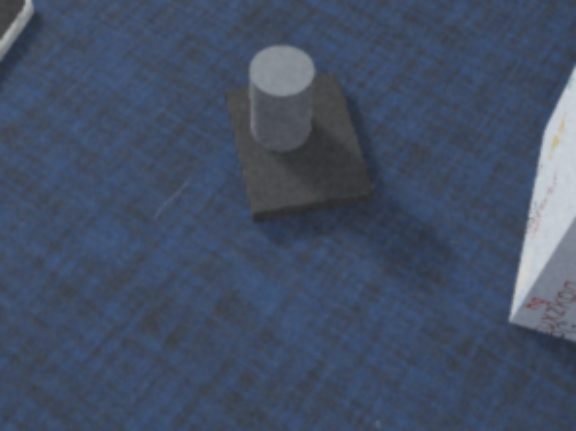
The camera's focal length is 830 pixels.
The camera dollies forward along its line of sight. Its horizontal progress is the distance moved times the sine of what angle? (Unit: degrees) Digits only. 30
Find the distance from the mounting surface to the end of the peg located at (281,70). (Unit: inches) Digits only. 1.7
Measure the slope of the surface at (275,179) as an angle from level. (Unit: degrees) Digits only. 0
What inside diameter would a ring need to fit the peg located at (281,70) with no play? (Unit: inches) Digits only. 1.1
